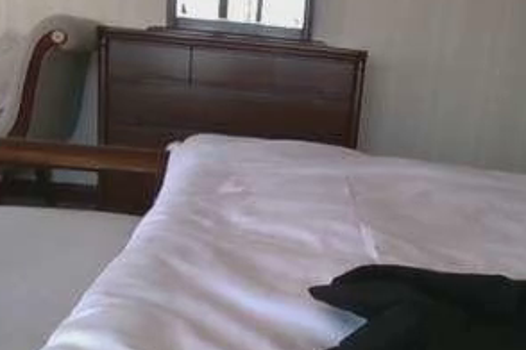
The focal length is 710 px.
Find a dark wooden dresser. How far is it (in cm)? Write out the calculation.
Position in the image: (172, 86)
Opposite edges: (100, 86), (359, 94)
Apparent size = sqrt((359 - 100)^2 + (94 - 86)^2) = 259 px
Physical size: about 112.2 cm
Distance = focal length * physical size / apparent size = 710 * 112.2 / 259 = 307.6 cm
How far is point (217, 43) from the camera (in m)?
3.007
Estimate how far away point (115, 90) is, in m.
3.030
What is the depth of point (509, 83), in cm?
360.6
